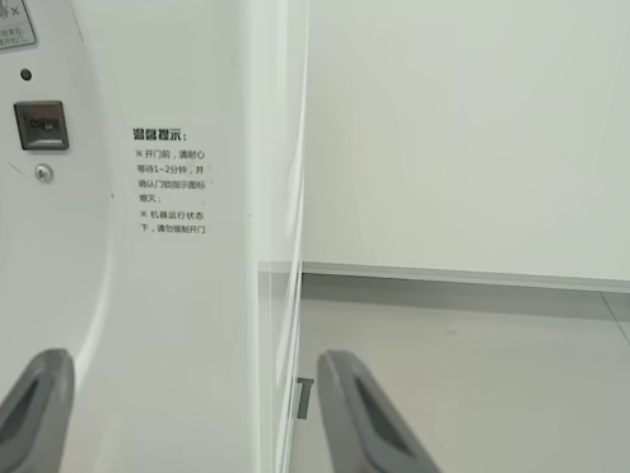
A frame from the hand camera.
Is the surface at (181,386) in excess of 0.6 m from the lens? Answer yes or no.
no
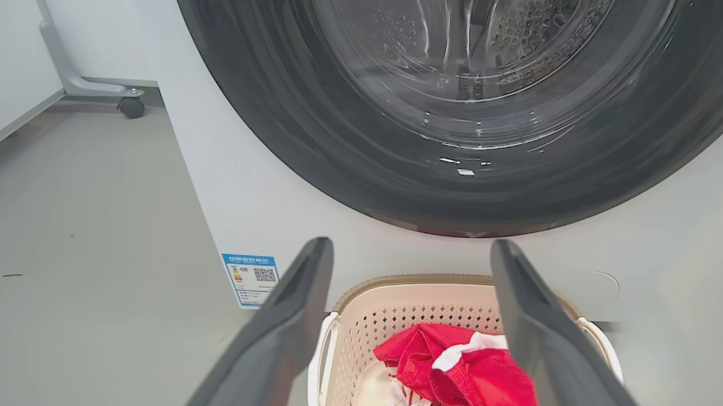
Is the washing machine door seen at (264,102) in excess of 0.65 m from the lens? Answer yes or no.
no
